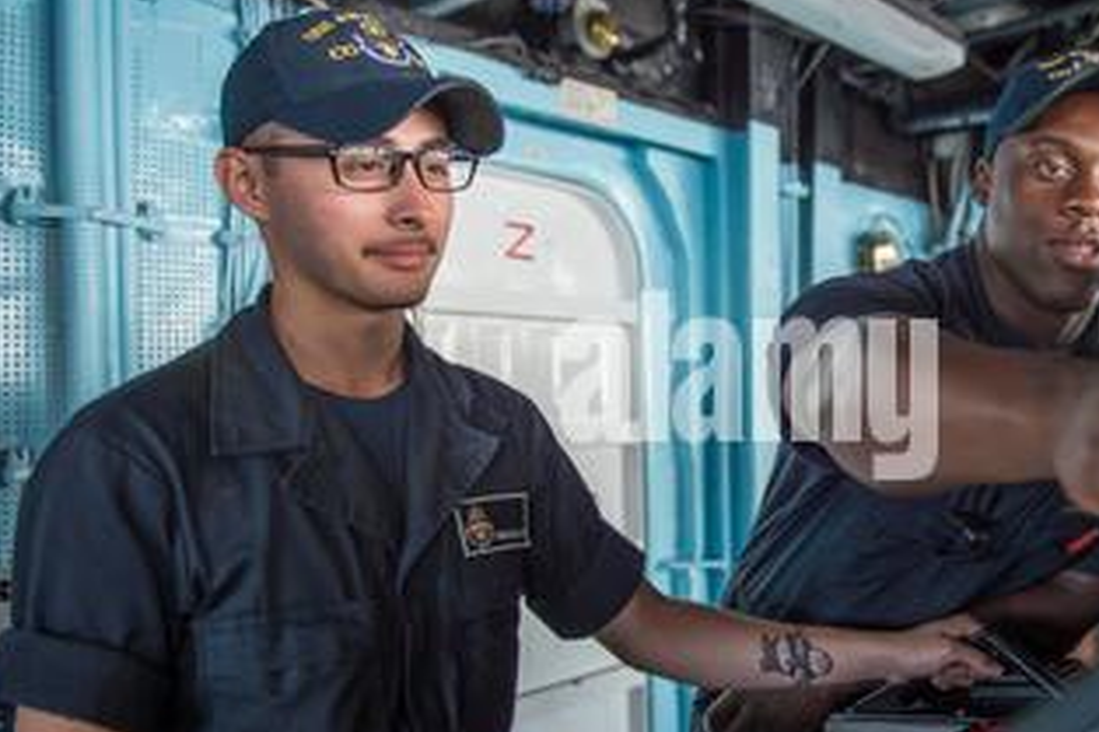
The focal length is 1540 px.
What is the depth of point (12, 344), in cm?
149.1
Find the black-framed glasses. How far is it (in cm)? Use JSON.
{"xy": [386, 162], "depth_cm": 120.2}
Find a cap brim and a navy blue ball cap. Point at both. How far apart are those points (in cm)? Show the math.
Cap brim: at (397, 106), depth ≈ 118.0 cm
Navy blue ball cap: at (348, 85), depth ≈ 117.5 cm
Gap in the image plane ≈ 3.9 cm
Depth gap = 118.0 - 117.5 = 0.5 cm
Distance = √(gap in the image plane² + depth gap²) = √(3.9² + 0.5²) = 3.9 cm
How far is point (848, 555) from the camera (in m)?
1.383
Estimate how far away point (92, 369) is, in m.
1.523
